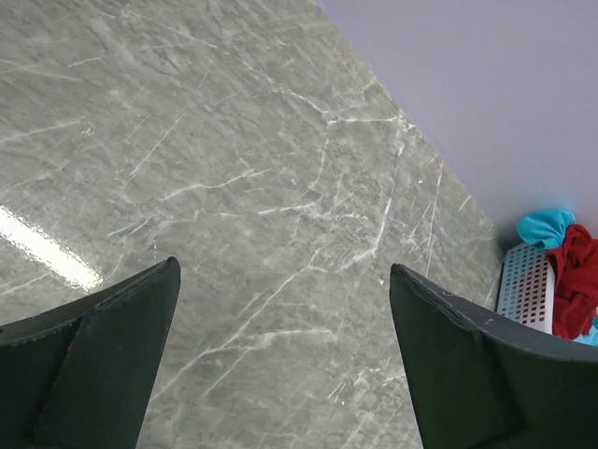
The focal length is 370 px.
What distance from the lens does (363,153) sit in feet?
1.711

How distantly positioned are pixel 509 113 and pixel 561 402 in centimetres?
59.6

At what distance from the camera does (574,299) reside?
0.578m

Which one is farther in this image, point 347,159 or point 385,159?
point 385,159

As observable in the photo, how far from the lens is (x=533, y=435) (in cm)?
6.2

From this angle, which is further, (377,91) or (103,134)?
(377,91)

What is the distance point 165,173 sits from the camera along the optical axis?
346 mm

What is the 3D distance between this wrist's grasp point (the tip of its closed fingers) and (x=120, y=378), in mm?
70

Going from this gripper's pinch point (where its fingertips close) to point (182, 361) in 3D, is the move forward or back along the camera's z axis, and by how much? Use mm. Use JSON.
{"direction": "forward", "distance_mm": 167}

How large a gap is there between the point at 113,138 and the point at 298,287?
0.235 meters

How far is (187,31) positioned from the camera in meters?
0.396

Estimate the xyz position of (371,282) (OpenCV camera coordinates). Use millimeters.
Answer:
(95, 72, 472)

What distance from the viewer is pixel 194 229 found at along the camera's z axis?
0.350 metres

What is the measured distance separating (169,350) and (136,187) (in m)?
0.146

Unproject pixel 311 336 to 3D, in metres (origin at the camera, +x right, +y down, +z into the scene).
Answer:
(0.015, 0.119, 0.400)

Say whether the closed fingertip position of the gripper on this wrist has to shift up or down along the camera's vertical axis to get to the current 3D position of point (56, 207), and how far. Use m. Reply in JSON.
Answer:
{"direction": "up", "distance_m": 0.033}

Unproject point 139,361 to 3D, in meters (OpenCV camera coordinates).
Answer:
(-0.049, 0.042, 0.113)

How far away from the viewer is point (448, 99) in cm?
56.7

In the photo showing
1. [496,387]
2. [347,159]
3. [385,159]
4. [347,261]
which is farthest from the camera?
[385,159]

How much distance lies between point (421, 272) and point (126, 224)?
405mm

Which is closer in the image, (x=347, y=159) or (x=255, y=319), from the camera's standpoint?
(x=255, y=319)

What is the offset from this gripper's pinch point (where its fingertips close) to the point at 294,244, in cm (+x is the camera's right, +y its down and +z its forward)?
(0.3, 0.2, 26.6)

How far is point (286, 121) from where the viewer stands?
0.450 meters

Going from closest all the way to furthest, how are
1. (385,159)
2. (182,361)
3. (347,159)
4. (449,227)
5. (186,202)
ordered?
(182,361)
(186,202)
(347,159)
(385,159)
(449,227)

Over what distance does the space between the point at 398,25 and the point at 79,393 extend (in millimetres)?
579

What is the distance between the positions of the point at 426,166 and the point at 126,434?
0.592 m

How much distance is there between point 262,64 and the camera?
44.9 cm
